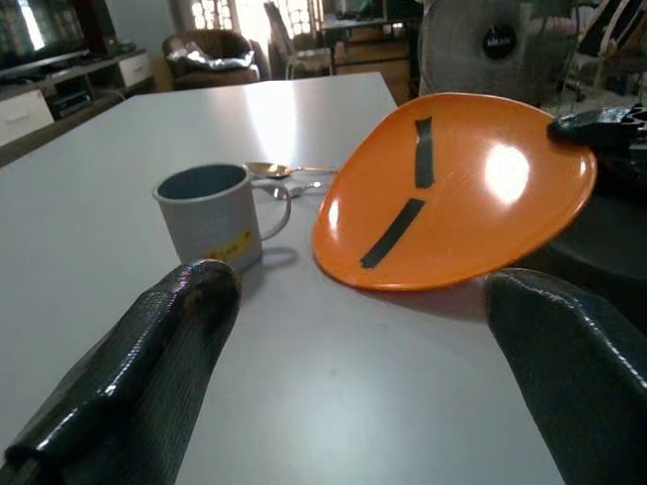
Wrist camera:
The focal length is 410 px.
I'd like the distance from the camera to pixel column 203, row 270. 0.084 meters
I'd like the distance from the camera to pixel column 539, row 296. 0.078 meters
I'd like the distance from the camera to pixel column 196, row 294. 0.077 meters
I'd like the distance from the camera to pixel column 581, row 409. 0.072 meters
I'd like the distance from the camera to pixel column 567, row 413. 0.076 meters
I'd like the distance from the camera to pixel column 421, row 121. 0.419 meters
